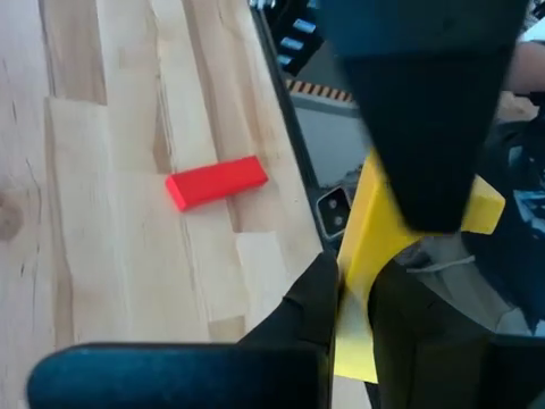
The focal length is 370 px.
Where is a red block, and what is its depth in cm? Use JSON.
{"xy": [216, 181], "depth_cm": 32.2}
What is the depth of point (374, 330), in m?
0.092
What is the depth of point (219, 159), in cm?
35.2
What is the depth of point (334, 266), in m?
0.095
